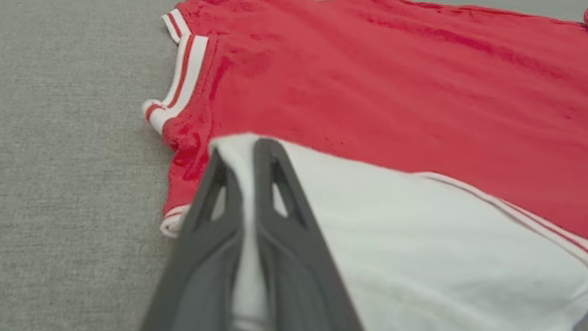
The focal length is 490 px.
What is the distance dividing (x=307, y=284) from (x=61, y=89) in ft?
0.778

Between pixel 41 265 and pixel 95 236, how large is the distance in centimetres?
2.3

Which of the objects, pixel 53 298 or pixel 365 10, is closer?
pixel 53 298

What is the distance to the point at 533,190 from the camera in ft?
0.785

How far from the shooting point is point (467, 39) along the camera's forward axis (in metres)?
0.370

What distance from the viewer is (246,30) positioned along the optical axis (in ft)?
1.068

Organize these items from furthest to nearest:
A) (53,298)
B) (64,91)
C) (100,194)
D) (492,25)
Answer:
(492,25), (64,91), (100,194), (53,298)

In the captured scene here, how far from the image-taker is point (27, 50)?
0.288 m

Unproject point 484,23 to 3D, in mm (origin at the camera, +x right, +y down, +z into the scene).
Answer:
(168, -126, 428)

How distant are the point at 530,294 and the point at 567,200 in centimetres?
10.9

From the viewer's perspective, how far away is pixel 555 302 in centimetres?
15.0

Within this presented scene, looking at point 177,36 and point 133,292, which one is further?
point 177,36

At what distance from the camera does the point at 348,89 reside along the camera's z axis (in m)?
0.277

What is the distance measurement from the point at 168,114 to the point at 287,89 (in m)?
0.070

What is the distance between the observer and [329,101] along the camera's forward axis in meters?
0.266

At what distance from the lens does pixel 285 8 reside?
0.370 meters

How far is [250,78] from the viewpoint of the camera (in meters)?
0.280

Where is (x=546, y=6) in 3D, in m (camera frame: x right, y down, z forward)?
(0.463, -0.293, 0.888)

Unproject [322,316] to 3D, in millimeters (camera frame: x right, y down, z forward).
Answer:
(4, 20, 67)

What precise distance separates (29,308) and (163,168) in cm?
8.2

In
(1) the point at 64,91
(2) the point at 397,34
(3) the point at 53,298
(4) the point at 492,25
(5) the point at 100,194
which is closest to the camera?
(3) the point at 53,298

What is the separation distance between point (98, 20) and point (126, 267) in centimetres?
22.2
